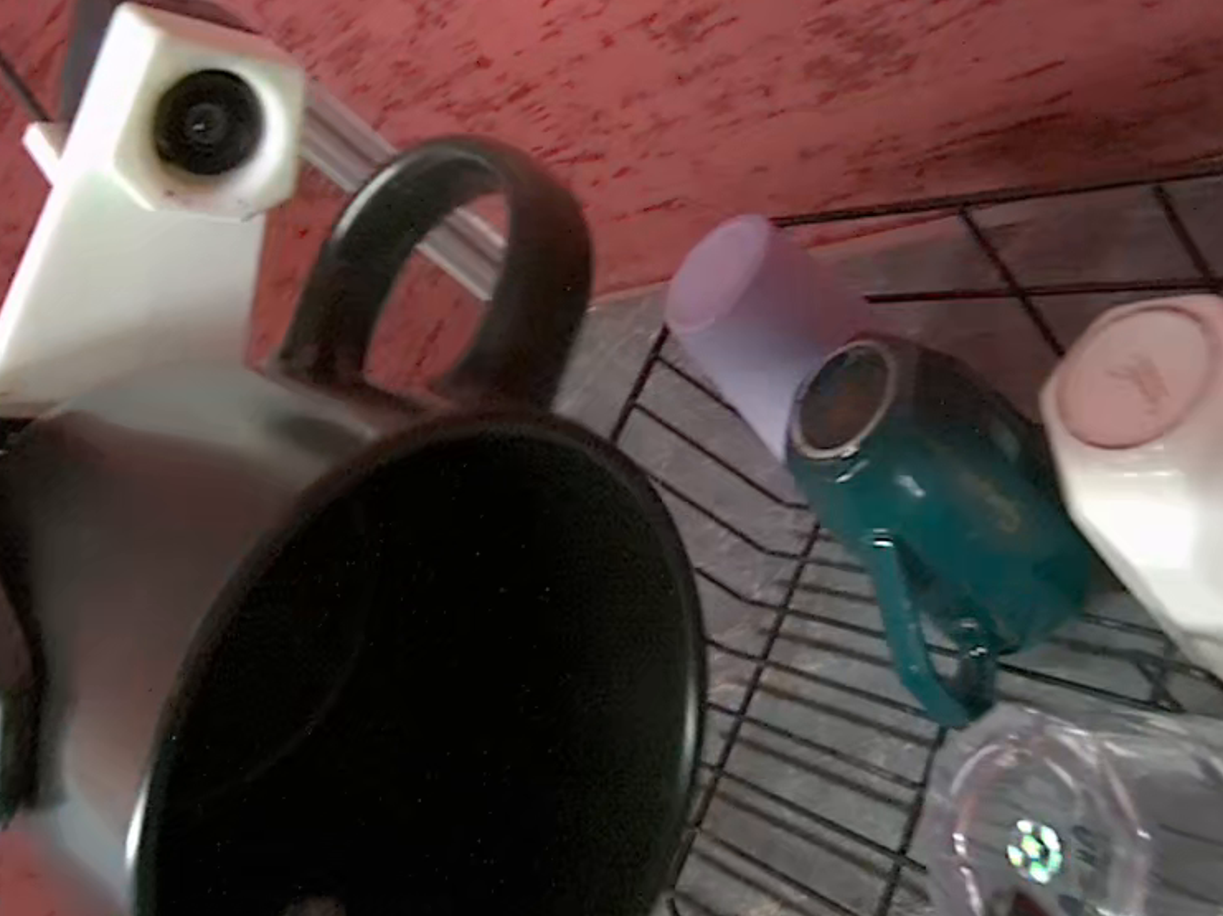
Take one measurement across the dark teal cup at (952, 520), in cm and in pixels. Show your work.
Actual size ≈ 12.2 cm
Edges: (857, 340), (1020, 648)
Size in pixels = sqrt((1020 - 857)^2 + (648 - 340)^2) = 348 px
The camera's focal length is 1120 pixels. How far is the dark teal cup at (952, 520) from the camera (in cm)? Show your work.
Distance = focal length * actual size / size in pixels = 1120 * 12.2 / 348 = 39.3 cm
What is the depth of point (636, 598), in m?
0.158
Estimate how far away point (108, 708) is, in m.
0.117
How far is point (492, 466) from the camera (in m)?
0.163
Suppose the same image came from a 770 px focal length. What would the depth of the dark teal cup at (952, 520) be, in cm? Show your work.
Distance = focal length * actual size / size in pixels = 770 * 12.2 / 348 = 27.0 cm
